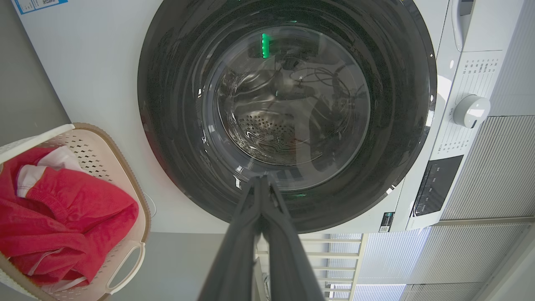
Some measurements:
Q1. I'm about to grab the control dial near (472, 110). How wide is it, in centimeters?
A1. About 5.1 centimeters

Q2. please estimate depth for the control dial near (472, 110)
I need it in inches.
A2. About 12.2 inches

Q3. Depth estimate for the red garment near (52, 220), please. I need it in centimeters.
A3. About 26.9 centimeters

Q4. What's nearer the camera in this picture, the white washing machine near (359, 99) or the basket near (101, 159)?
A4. The white washing machine

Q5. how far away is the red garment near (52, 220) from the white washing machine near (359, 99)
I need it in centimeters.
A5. About 48.7 centimeters

